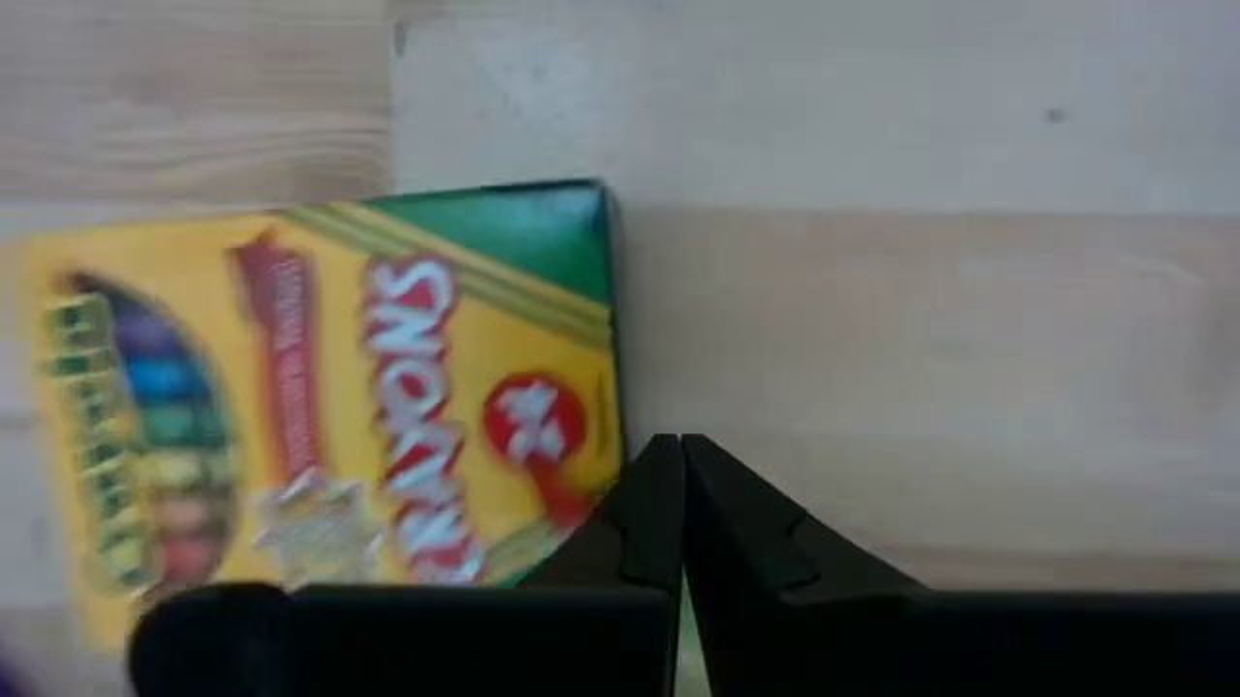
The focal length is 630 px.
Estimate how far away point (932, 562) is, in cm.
12.6
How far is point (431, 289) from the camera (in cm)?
9.3
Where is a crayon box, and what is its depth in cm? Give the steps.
Pixel: (332, 388)
Edges: (51, 441), (619, 384)
Apparent size = sqrt((619 - 51)**2 + (441 - 384)**2) = 571 px
Physical size ~ 9.3 cm
Depth = focal length * physical size / apparent size = 630 * 9.3 / 571 = 10.3 cm
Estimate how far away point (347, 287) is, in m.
0.09
